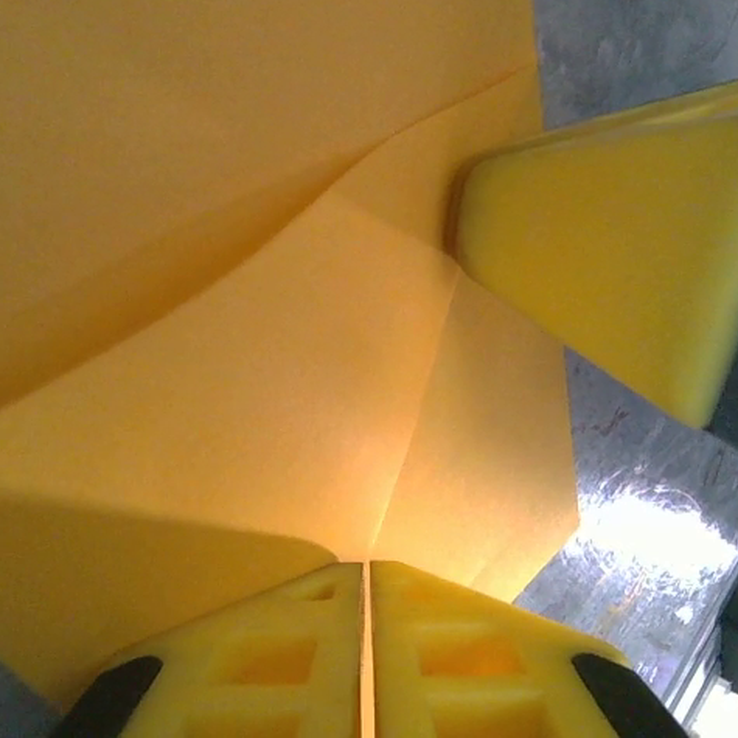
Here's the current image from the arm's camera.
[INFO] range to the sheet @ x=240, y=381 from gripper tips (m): 0.042
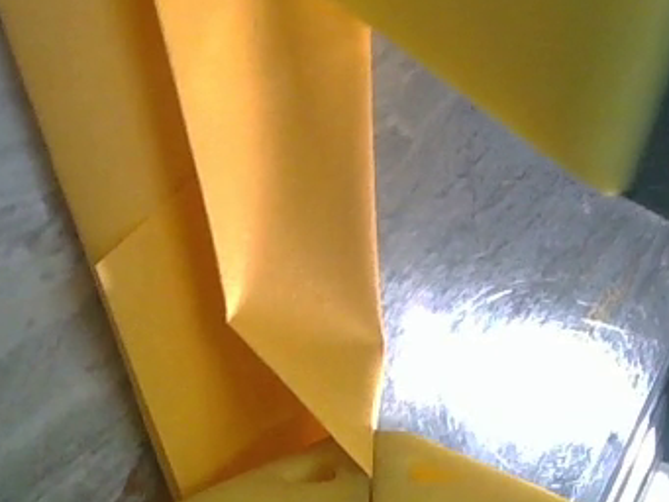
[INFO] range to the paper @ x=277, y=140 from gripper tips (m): 0.045
